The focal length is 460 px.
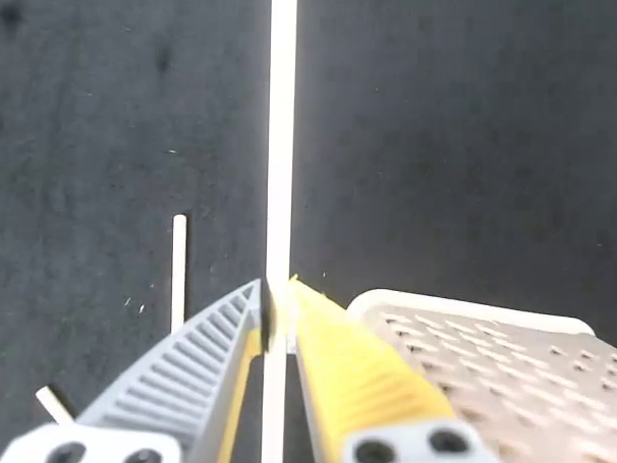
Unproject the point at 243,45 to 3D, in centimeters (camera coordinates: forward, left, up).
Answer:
(21.4, 3.0, 8.7)

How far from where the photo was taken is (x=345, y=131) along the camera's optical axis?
0.746 ft

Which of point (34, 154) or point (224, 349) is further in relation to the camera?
point (34, 154)

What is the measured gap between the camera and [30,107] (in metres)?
0.208

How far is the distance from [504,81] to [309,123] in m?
0.100

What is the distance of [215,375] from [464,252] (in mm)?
184

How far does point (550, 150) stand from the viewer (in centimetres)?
24.2

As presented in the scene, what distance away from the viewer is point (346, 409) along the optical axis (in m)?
0.088

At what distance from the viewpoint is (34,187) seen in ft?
0.703

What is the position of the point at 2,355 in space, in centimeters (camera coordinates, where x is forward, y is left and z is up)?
(22.7, 15.2, -6.2)

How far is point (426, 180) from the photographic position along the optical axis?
23.7 cm

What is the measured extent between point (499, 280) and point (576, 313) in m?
0.050

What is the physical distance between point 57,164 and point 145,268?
63 millimetres

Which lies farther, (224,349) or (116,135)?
(116,135)

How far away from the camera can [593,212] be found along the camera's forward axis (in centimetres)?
25.2

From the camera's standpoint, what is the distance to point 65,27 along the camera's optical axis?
0.666ft

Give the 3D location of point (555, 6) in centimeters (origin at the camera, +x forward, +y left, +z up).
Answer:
(22.9, -12.1, 11.0)

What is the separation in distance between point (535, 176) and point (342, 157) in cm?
10.1

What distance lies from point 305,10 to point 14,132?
0.479ft

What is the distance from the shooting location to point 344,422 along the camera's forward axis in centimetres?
8.5
